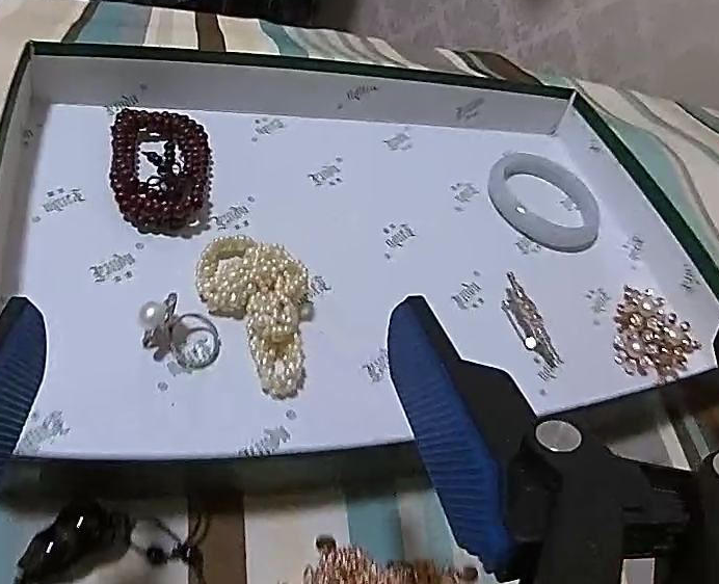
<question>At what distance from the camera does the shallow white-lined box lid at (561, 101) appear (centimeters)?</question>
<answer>38.4</answer>
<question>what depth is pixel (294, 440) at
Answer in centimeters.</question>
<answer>21.0</answer>
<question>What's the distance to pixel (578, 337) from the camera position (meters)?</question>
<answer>0.286</answer>
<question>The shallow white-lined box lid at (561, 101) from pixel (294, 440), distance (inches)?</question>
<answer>11.2</answer>
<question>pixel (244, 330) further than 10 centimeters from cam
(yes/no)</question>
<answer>Yes</answer>
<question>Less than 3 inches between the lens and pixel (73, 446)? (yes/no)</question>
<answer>No</answer>
